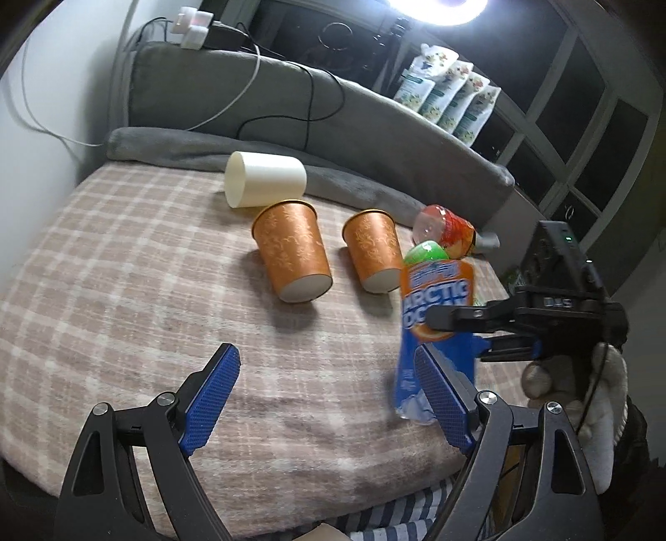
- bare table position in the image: bare table not visible
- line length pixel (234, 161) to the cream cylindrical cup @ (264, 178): 5.1cm
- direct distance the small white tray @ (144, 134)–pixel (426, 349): small white tray not found
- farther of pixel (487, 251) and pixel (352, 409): pixel (487, 251)
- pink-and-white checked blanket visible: yes
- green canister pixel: not in view
